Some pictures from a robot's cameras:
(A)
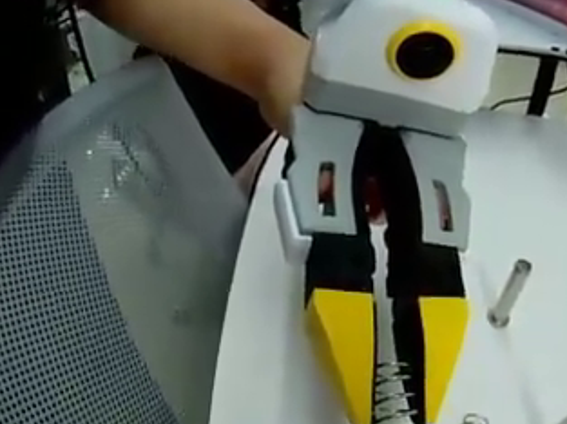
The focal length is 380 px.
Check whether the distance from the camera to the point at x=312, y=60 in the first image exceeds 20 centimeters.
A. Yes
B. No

B. No

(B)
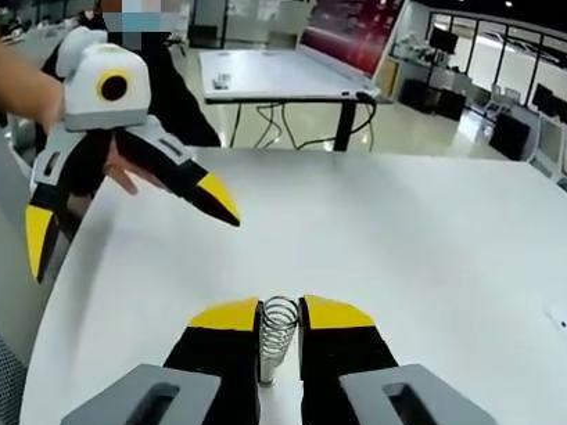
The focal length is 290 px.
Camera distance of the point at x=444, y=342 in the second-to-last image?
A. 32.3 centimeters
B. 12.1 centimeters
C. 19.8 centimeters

B. 12.1 centimeters

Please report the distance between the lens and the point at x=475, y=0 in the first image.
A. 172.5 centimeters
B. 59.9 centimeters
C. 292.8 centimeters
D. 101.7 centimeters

B. 59.9 centimeters

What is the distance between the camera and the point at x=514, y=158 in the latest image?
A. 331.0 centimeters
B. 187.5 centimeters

A. 331.0 centimeters

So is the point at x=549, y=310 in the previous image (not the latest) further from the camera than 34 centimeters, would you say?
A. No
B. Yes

A. No

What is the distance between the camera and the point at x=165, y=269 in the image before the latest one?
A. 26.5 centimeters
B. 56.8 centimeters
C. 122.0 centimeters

A. 26.5 centimeters

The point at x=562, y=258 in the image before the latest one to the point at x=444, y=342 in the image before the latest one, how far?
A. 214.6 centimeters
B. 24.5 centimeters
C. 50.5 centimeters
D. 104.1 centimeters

B. 24.5 centimeters

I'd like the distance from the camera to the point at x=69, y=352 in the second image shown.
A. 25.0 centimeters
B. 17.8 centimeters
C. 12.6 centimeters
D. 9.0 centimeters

B. 17.8 centimeters

